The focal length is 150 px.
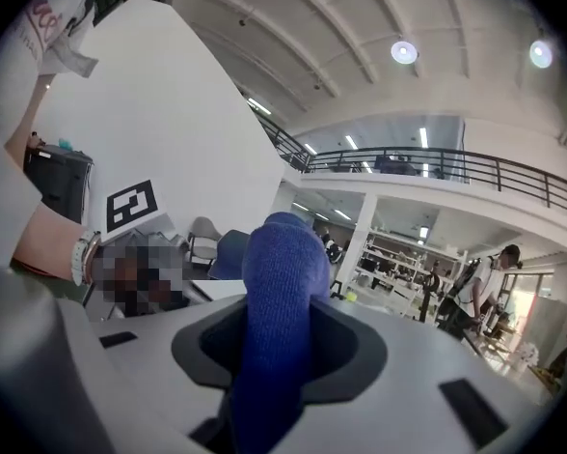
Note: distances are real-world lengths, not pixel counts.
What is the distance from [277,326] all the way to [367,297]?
3.42 m

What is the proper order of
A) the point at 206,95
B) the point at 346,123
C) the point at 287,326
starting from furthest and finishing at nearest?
the point at 346,123, the point at 206,95, the point at 287,326

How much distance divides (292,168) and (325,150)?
12.114 feet

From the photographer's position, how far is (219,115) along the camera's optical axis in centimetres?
154.3

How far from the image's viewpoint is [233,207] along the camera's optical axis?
2087 mm

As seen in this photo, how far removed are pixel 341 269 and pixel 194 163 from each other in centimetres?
325.5

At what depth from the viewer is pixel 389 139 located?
4374 mm

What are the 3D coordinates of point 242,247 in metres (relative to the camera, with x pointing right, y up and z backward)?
(-0.469, -0.240, -1.622)

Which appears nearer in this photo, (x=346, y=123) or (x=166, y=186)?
(x=166, y=186)

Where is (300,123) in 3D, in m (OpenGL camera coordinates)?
(0.758, 4.499, -5.489)

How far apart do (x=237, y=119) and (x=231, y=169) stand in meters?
0.74

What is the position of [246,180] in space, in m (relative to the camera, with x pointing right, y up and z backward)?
(-0.562, 0.710, -2.101)

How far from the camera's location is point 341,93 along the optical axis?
4.04m

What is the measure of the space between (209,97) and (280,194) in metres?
4.47

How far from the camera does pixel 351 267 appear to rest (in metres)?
2.85

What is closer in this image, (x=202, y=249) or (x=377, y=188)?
(x=202, y=249)

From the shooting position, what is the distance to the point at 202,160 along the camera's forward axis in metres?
1.61

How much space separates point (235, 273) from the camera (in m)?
1.55

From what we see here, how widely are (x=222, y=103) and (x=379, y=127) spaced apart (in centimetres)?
542.0

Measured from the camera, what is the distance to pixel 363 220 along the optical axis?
291.7 centimetres

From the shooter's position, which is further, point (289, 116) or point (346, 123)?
point (289, 116)

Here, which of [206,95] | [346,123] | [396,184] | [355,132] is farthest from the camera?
[355,132]

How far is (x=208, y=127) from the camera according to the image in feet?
4.97
